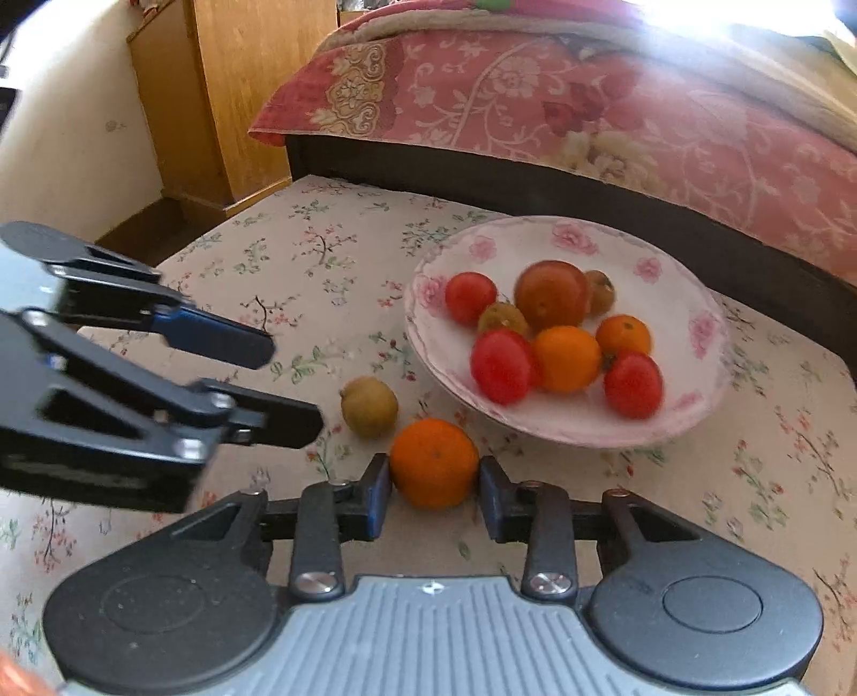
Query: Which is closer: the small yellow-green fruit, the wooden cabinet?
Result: small yellow-green fruit
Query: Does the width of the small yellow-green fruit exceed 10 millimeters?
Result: yes
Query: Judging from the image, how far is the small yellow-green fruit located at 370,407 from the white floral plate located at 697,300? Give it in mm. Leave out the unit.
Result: 195
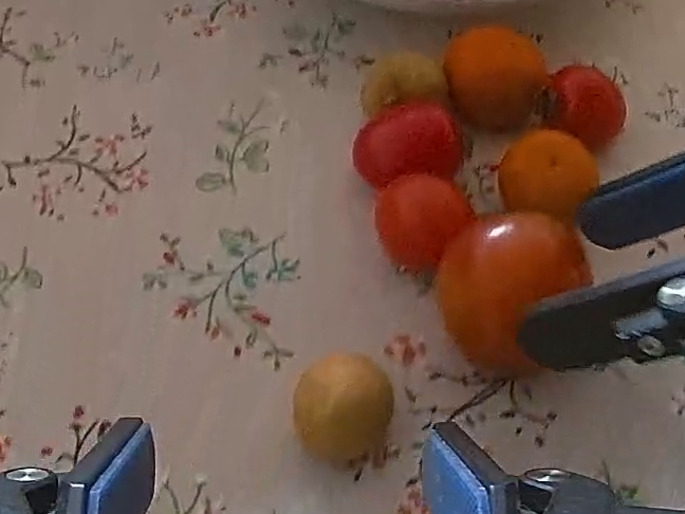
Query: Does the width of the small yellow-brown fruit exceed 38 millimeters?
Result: no
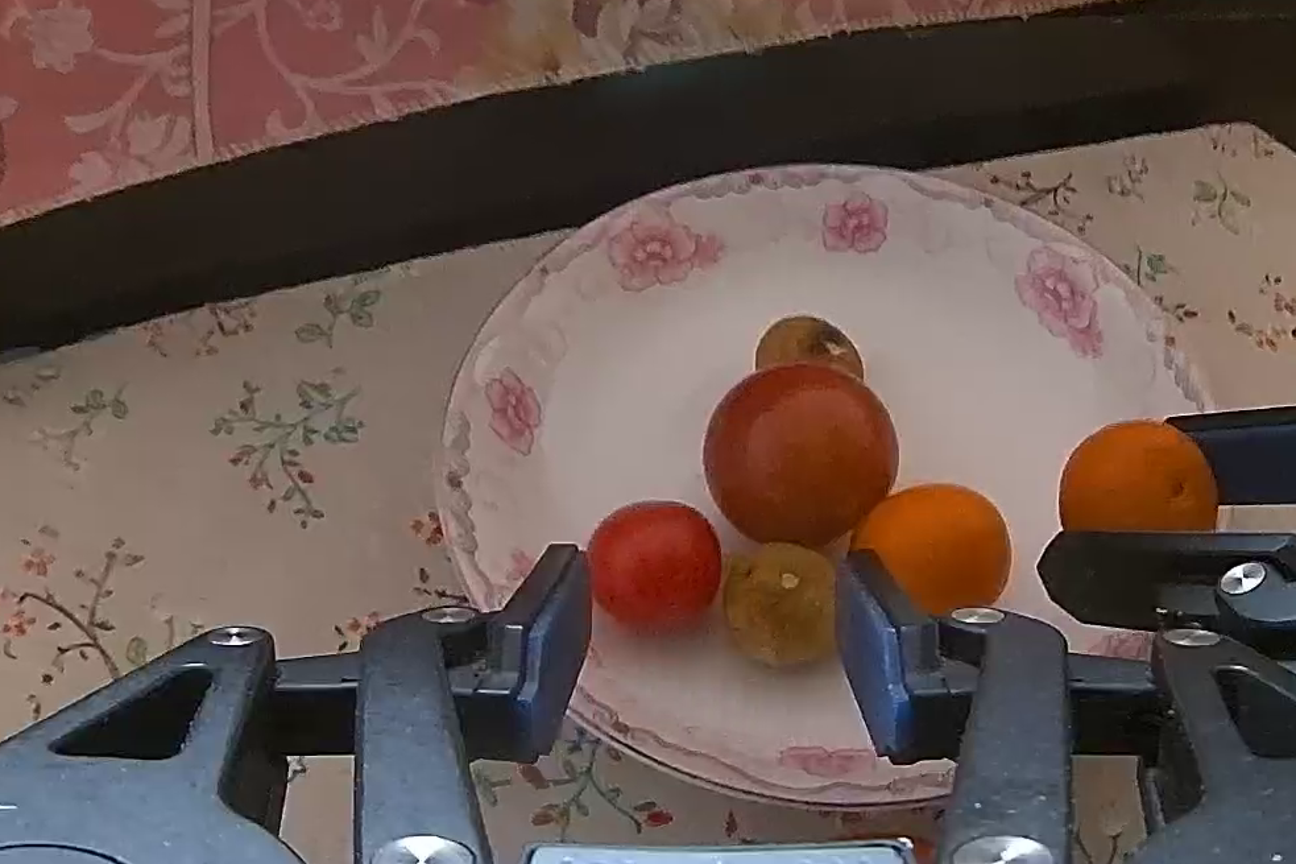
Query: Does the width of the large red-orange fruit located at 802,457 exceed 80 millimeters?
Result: no
